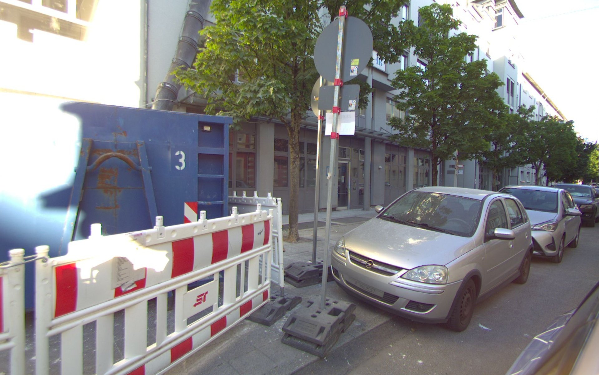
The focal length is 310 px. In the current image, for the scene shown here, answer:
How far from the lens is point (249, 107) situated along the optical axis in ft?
17.1

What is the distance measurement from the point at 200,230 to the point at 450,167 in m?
23.4

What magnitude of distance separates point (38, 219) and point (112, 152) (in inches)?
33.7

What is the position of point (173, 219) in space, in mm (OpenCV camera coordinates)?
(-1263, 357, 3203)

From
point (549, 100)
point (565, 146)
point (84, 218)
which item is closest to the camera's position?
point (84, 218)

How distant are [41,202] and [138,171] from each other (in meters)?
0.84

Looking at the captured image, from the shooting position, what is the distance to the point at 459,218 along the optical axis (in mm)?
3898

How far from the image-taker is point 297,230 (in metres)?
8.55

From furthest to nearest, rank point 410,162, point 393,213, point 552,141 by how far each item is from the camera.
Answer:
1. point 552,141
2. point 410,162
3. point 393,213

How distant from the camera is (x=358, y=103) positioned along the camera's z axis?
2891 mm

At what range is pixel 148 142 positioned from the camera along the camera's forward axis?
10.8 ft

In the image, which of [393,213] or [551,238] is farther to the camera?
[551,238]

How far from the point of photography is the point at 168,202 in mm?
3396

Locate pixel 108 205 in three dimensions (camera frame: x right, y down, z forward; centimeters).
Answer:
(-189, 21, 313)

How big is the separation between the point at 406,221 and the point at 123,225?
133 inches

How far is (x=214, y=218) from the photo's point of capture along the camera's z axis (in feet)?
12.4

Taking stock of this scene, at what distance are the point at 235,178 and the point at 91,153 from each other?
779cm

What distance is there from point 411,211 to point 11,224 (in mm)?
4433

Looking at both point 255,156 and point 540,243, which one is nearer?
point 540,243

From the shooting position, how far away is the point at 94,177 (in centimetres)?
306

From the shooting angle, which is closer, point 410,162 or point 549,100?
point 410,162

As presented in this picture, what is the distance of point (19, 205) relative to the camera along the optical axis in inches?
110

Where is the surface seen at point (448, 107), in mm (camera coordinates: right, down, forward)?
(5773, -2783, 11676)
